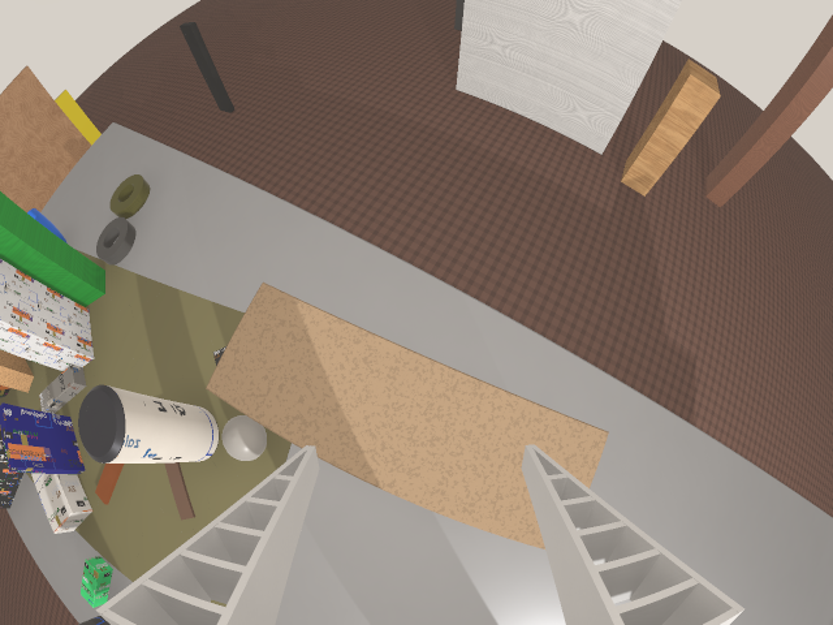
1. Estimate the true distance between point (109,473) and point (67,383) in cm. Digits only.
12.3
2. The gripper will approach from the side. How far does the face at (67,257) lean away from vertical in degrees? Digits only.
0
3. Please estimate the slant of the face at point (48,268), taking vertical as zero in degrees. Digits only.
0
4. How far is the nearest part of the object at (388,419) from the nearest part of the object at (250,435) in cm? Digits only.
2.6
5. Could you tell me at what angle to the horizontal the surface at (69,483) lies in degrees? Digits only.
90
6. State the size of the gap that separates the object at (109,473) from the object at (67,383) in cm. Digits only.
9.4
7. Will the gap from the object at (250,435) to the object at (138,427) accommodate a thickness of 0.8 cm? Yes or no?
Yes.
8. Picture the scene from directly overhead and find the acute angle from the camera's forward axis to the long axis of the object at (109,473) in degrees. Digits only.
29
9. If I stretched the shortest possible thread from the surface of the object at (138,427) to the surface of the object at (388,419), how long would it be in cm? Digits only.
7.6
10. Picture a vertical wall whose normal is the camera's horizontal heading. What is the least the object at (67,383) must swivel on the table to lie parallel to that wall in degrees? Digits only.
32
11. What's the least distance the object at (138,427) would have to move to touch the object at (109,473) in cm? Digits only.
8.9
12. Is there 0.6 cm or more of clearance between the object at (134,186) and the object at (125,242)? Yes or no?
Yes.
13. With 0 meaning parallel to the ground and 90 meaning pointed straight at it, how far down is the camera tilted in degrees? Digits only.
71
